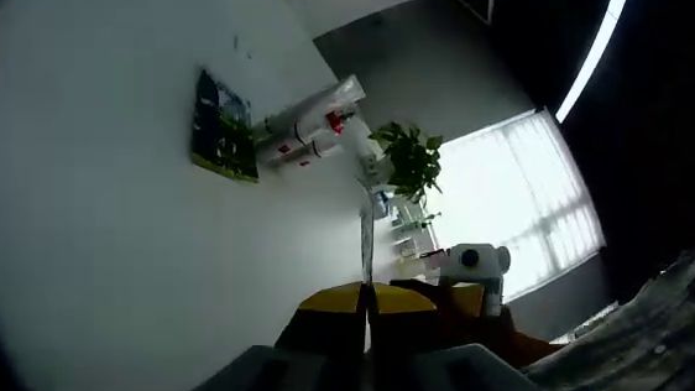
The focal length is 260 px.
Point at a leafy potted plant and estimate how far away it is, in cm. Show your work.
Location: (409, 165)
Edge pixels: (381, 161), (439, 164)
Size in pixels = sqrt((439 - 381)^2 + (164 - 161)^2) = 58 px
Actual size: about 26.8 cm
Depth = focal length * actual size / size in pixels = 260 * 26.8 / 58 = 120.1 cm
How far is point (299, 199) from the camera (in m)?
0.466
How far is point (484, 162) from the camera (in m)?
2.441
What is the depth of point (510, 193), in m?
2.282
